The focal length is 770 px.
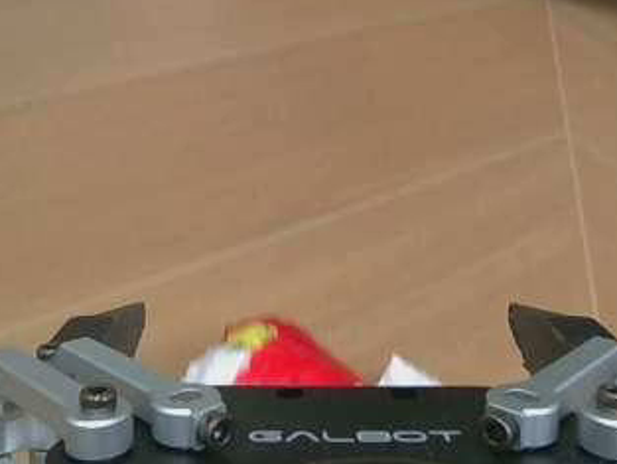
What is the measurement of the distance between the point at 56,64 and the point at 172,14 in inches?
3.61

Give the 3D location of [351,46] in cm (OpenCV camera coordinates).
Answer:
(2.8, -11.9, 48.7)

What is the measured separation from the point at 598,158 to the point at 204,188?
227 mm

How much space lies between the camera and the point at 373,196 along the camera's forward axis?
38.5cm

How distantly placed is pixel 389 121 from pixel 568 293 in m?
0.139

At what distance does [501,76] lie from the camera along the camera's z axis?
491 mm

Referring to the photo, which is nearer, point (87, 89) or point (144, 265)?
point (144, 265)

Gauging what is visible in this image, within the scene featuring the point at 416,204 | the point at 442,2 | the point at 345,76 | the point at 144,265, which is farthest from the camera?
the point at 442,2

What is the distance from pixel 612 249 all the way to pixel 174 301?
215mm

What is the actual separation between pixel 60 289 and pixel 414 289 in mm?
150

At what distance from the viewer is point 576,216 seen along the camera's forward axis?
39.9 cm

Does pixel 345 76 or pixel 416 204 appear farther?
pixel 345 76

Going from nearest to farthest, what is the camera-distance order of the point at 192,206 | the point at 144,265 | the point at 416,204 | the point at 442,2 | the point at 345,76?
the point at 144,265, the point at 192,206, the point at 416,204, the point at 345,76, the point at 442,2

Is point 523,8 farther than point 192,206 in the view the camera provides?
Yes

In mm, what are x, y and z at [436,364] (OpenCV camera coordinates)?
(51, 52, 316)

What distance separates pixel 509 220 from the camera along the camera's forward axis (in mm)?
388

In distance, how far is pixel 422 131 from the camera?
1.420 ft

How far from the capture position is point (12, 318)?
0.983 feet

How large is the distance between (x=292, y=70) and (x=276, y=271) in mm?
164

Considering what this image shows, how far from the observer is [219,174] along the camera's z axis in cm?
37.9

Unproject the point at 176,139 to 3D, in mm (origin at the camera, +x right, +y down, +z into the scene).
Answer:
(-68, -48, 393)

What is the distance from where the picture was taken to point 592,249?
38.2 cm

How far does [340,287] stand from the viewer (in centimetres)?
33.8
